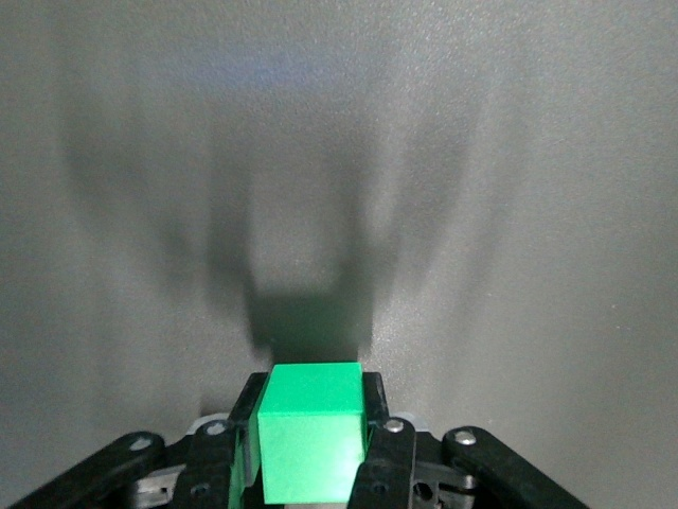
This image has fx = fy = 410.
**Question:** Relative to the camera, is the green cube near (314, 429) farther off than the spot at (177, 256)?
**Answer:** no

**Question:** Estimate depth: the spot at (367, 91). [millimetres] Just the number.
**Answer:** 139

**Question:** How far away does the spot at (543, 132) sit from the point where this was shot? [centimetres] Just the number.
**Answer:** 14.4

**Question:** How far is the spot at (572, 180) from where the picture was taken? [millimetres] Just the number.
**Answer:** 150

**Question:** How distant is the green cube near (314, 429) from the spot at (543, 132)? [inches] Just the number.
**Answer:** 5.0

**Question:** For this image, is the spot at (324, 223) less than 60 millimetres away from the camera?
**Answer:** no

